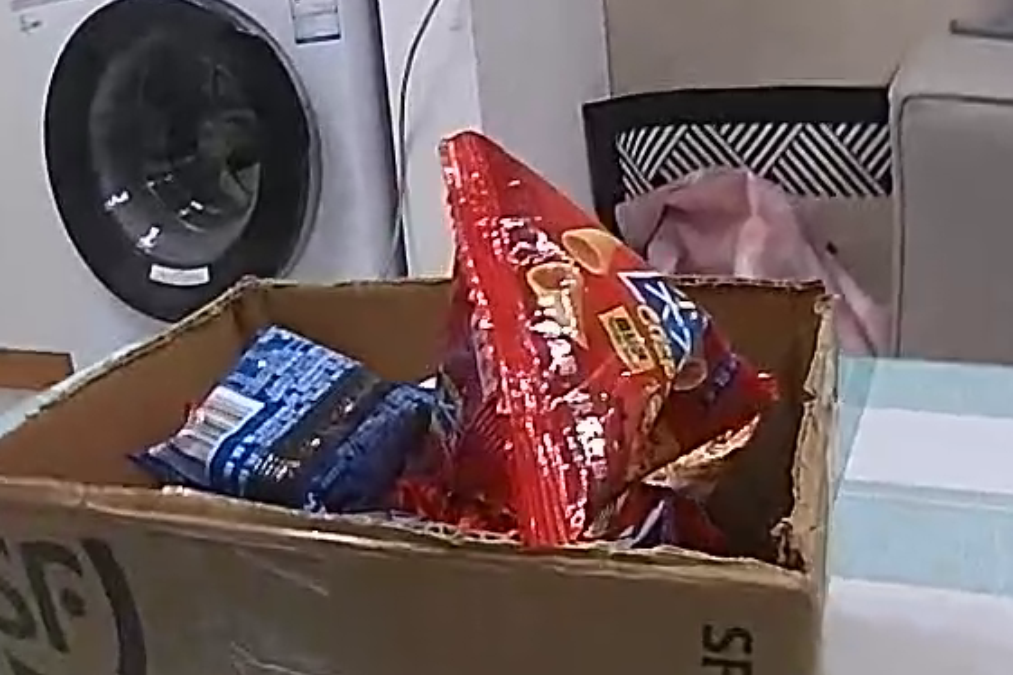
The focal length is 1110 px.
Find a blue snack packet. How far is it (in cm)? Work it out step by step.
Pixel: (306, 426)
Opposite edges: (206, 394), (396, 483)
Span in the image = √((396 − 206)² + (483 − 394)²) = 210 px
Physical span ≈ 5.5 cm
Depth = focal length × physical span ÷ span in the image = 1110 × 5.5 ÷ 210 = 29.1 cm
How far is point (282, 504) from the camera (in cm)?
25.5
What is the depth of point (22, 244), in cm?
194.0
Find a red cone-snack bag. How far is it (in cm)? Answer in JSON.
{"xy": [596, 385], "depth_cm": 20.9}
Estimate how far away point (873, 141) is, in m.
1.694
